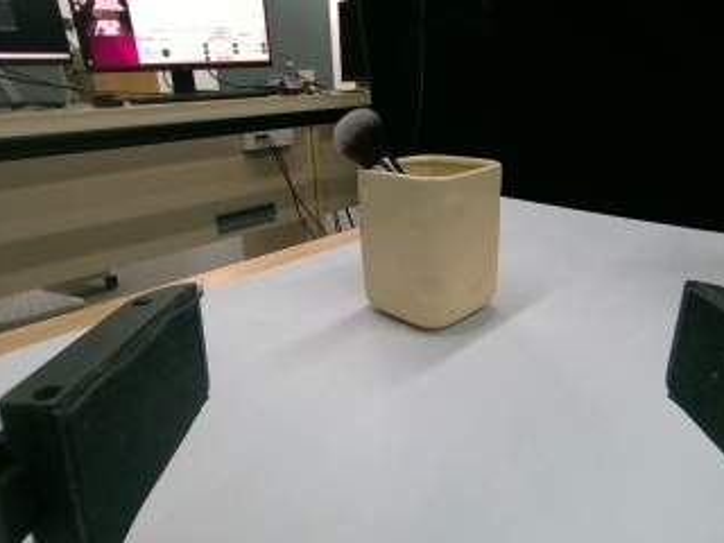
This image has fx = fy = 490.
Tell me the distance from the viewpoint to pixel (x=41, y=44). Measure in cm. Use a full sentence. In this image, the depth of pixel (x=41, y=44) is roughly 147.1 cm.
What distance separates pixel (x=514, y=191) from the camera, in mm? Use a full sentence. Along the camera's viewing axis, pixel (x=514, y=191) is 1152 mm out.
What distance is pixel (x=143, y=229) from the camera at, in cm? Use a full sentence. Pixel (x=143, y=229) sits 142.8 cm from the camera.
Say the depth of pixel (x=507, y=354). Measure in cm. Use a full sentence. The camera sees pixel (x=507, y=354) at a depth of 31.3 cm.
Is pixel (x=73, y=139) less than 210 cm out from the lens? Yes
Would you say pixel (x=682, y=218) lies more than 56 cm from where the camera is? Yes
